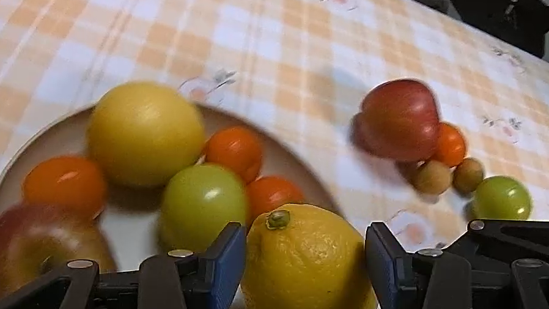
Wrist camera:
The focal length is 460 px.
If tape were laid horizontally from the left edge of the picture, which would it reach using less tape, the red apple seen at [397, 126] or the yellow lemon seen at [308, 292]? the yellow lemon
Which direction, left or right, would you tug the red apple to get it nearer the middle of the image? left
When adding a border on one side to centre the round beige plate seen at [128, 220], which side is left without a border, right or left? right
Pulled directly away from the camera, would the red apple lead the way ahead of the yellow lemon? yes
Zoomed in at the top of this image and scrolling down, which of the yellow lemon or the red apple comes into view first? the red apple
With a depth crop keeping only points closer than some threshold, which of the yellow lemon or the red apple could be kept while the other is removed? the yellow lemon
